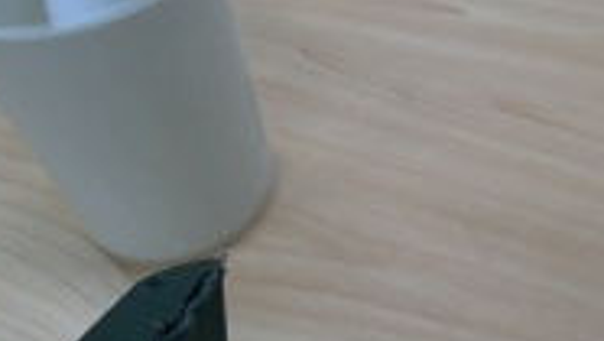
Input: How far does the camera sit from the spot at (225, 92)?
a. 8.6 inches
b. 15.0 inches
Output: a. 8.6 inches
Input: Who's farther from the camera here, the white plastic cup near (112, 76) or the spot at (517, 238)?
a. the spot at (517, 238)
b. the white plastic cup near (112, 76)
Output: a. the spot at (517, 238)
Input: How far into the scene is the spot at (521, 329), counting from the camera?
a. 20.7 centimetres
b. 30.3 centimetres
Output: a. 20.7 centimetres
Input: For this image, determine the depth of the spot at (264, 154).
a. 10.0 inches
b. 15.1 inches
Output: a. 10.0 inches
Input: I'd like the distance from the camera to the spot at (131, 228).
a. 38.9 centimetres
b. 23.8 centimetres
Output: b. 23.8 centimetres
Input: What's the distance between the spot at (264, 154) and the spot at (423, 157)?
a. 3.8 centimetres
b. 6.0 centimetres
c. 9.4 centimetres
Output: b. 6.0 centimetres
